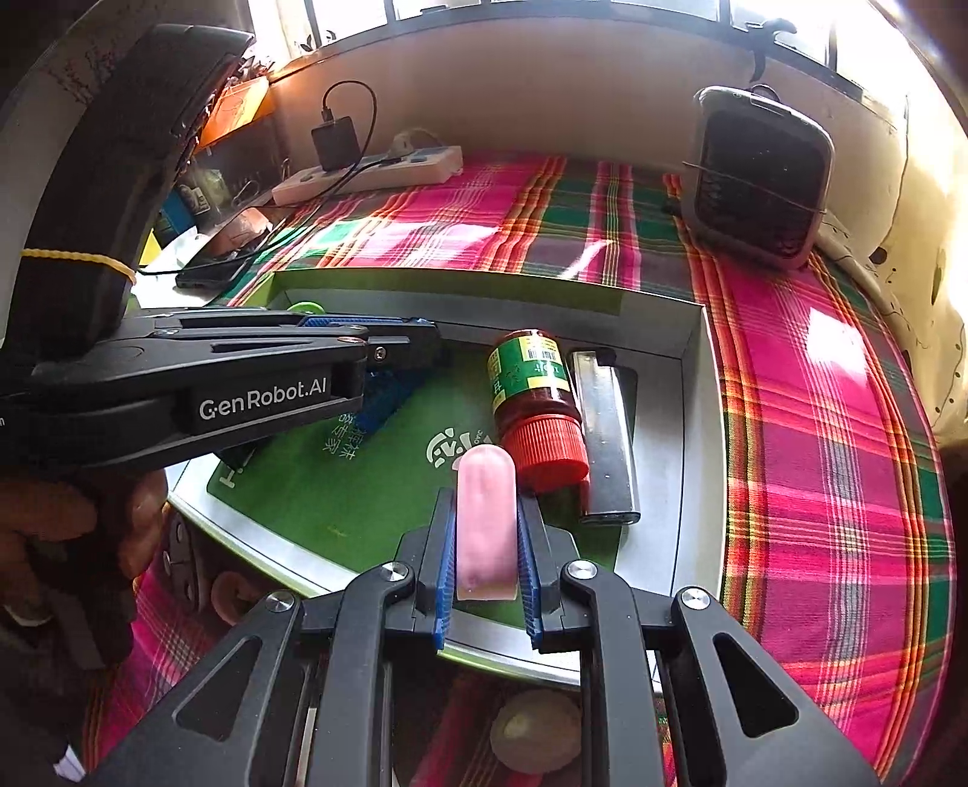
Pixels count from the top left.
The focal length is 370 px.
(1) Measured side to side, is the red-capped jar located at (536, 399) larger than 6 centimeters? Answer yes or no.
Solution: no
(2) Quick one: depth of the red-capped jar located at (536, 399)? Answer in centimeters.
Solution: about 12.4 centimeters
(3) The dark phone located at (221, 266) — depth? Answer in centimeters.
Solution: about 27.3 centimeters
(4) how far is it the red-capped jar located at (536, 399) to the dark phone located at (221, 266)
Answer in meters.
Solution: about 0.330 meters
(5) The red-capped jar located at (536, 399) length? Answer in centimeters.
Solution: about 6.1 centimeters
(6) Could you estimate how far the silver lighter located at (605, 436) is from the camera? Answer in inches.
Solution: about 5.3 inches
